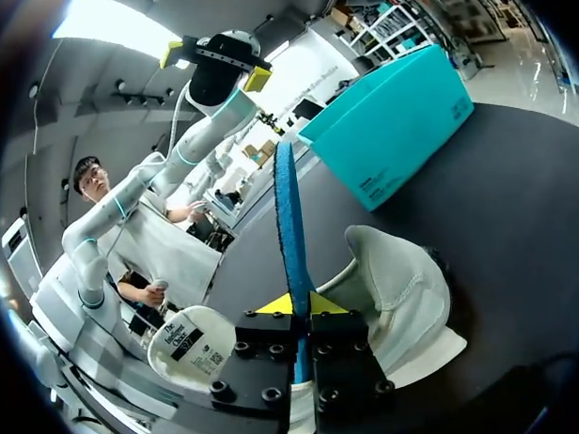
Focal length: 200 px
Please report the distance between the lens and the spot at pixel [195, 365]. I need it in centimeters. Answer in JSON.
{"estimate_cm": 11.1}
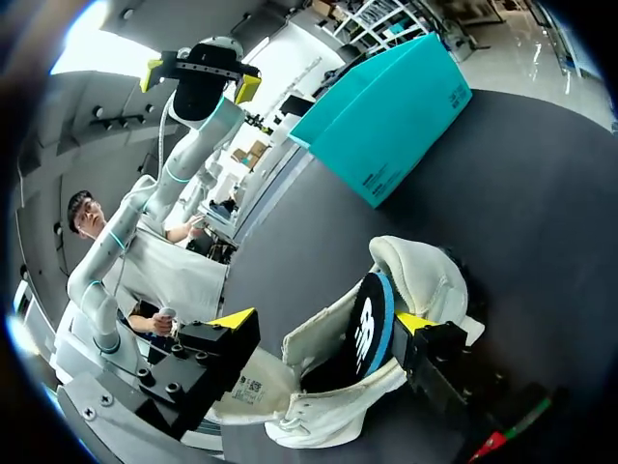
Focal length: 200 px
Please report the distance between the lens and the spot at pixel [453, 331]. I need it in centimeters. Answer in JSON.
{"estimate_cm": 7.1}
